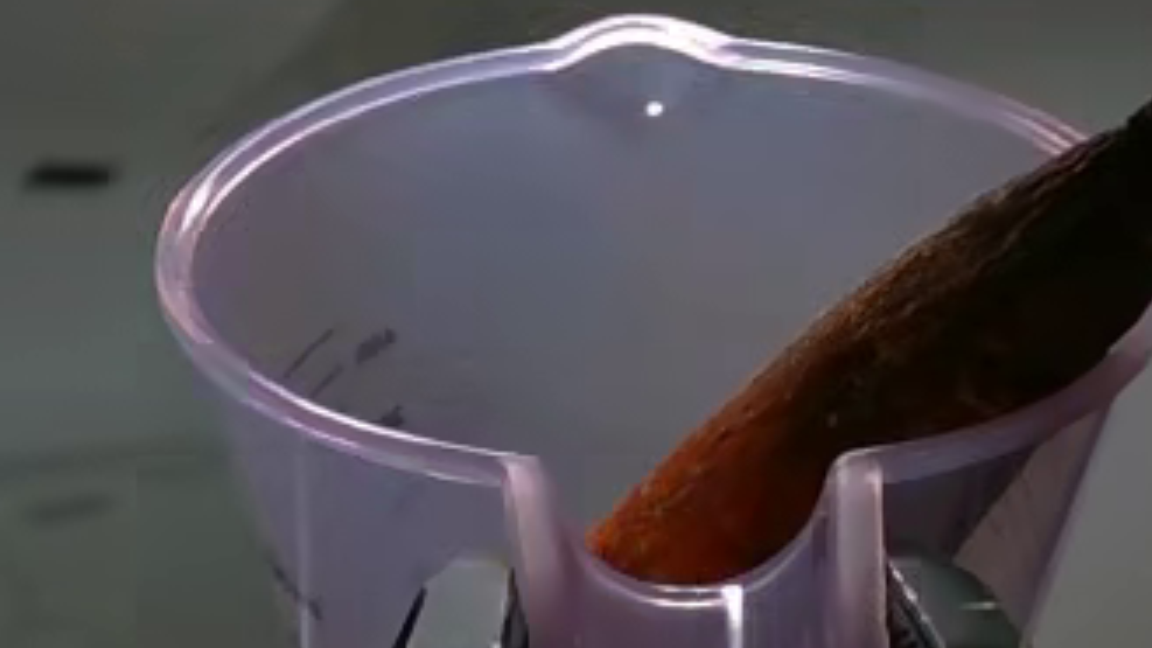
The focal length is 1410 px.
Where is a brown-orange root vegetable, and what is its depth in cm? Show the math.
Position in the image: (936, 348)
Opposite edges: (883, 266), (995, 419)
Apparent size = √((995 − 883)² + (419 − 266)²) = 190 px
Physical size ≈ 1.5 cm
Distance = focal length × physical size / apparent size = 1410 × 1.5 / 190 = 11.1 cm
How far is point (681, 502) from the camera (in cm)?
11.9
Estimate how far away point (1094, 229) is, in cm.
10.7
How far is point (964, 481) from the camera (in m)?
0.106
